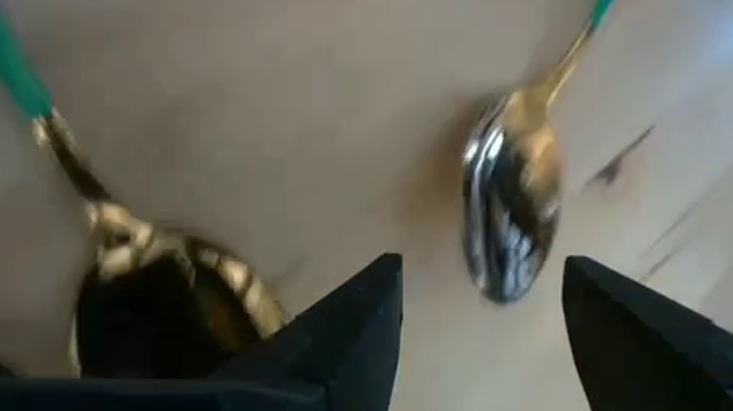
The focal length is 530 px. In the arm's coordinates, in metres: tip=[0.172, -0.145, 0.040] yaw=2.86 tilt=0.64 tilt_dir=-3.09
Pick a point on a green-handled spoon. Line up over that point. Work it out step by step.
Green-handled spoon: at (522, 177)
Where the gripper would land: (364, 231)
Offset right in the picture ≈ 0.035 m
Offset up in the picture ≈ 0.014 m
Picture right, in the arm's axes = (cos(yaw), sin(yaw)) = (cos(2.86), sin(2.86)) = (-0.961, 0.278)
Picture up, in the arm's axes = (-sin(yaw), cos(yaw)) = (-0.278, -0.961)
Move = offset right * picture right + offset up * picture up = 0.035 * (-0.961, 0.278) + 0.014 * (-0.278, -0.961) = (-0.038, -0.004) m
Goal = tip + move = (0.172, -0.145) + (-0.038, -0.004) = (0.134, -0.149) m
Length of the move = sqrt((-0.038)^2 + (-0.004)^2) = 0.038 m
Lined up before the move (within 0.02 m)? 0.038 >= 0.02, so no
